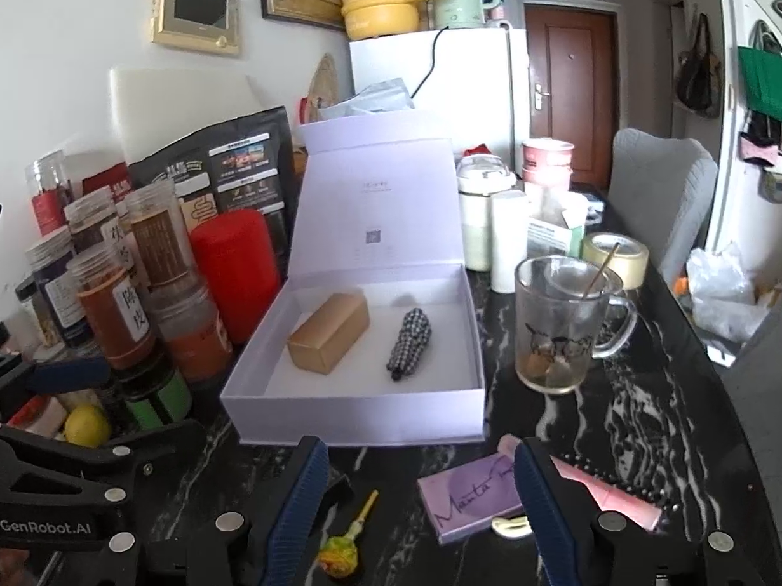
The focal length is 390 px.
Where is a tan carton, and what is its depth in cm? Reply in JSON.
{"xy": [330, 334], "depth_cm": 39.3}
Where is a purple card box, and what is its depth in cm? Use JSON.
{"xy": [474, 494], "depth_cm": 26.0}
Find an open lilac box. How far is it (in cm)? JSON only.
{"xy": [360, 415], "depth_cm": 30.3}
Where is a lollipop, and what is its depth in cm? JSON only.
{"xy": [344, 552], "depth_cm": 22.2}
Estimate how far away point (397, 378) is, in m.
0.380
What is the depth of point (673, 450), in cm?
28.1
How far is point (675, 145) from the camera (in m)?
0.628
